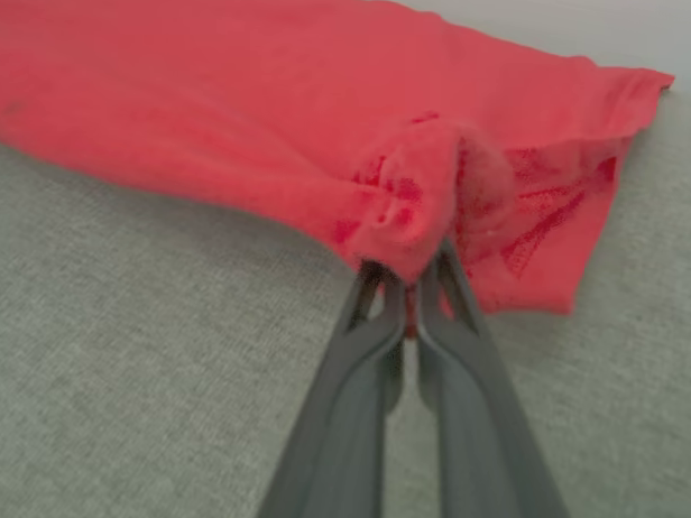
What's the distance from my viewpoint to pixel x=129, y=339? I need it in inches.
Approximately 6 in.
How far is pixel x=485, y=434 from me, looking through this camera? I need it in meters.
0.07 m.
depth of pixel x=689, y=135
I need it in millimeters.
The camera is 205 mm from pixel x=689, y=135.
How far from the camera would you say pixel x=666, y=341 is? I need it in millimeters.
It's 152 mm away.
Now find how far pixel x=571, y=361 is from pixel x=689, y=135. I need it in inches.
I get 5 in.
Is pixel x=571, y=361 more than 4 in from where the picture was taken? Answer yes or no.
Yes.
